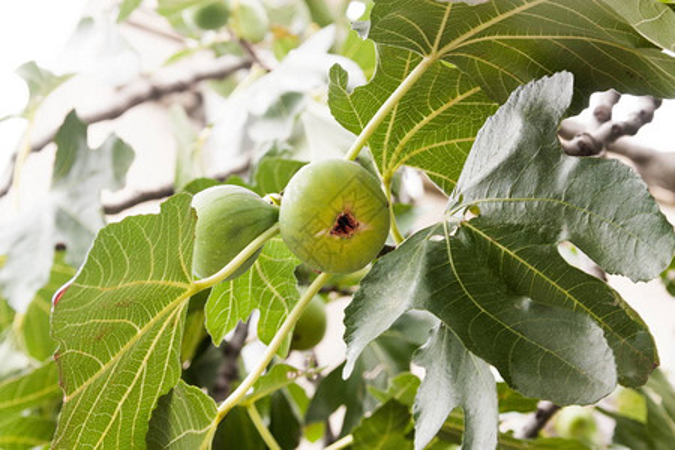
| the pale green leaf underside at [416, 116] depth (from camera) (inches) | 18.9 |
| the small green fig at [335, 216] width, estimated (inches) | 1.7 |
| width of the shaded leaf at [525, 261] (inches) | 4.3 |
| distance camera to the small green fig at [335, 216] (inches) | 16.4 |
